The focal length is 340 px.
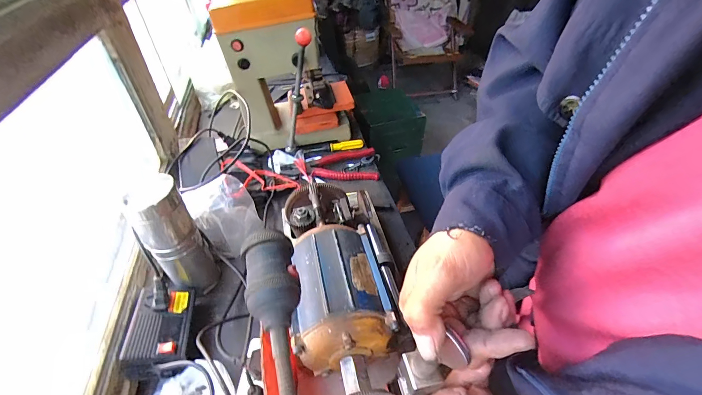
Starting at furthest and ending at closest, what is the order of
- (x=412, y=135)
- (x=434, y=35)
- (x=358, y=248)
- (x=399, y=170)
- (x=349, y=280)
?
(x=434, y=35) > (x=412, y=135) > (x=399, y=170) > (x=358, y=248) > (x=349, y=280)

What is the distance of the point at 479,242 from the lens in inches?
9.24

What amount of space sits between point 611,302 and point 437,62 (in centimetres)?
208.7

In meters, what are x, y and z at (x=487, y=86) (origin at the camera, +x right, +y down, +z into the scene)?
(0.133, -0.109, 0.335)

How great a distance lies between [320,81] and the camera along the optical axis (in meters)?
0.715

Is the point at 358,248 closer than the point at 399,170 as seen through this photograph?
Yes

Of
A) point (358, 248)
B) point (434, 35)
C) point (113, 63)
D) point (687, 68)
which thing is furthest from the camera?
point (434, 35)

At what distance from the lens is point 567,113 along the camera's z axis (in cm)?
26.1

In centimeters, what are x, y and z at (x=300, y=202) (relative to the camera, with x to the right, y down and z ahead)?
(-7.6, 0.7, 50.1)

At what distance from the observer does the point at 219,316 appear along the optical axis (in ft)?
1.521

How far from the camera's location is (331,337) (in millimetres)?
276

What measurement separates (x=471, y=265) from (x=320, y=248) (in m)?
0.153

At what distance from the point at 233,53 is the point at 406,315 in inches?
21.38

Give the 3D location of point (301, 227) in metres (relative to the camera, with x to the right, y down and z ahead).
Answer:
(-0.063, 0.038, 0.419)

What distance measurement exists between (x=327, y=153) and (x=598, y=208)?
21.42 inches

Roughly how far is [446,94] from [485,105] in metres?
2.062

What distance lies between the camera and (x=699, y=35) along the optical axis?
0.143 metres

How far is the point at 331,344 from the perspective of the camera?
0.277m

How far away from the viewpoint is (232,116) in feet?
2.854

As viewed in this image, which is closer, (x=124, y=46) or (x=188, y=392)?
(x=188, y=392)

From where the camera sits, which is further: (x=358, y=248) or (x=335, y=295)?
(x=358, y=248)

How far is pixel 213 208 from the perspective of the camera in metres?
0.505

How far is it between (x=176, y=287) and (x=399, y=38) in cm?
184.0
